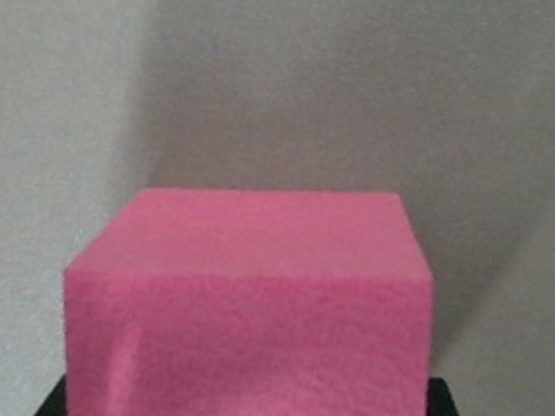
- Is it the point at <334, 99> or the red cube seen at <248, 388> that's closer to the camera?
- the red cube seen at <248, 388>
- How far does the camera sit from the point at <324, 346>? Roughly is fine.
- ~13 centimetres
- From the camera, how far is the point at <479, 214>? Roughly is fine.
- ~18 centimetres
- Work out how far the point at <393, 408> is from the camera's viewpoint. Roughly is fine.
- ~13 centimetres
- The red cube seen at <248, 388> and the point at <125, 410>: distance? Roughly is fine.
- ~2 centimetres
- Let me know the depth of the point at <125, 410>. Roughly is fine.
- ~13 centimetres
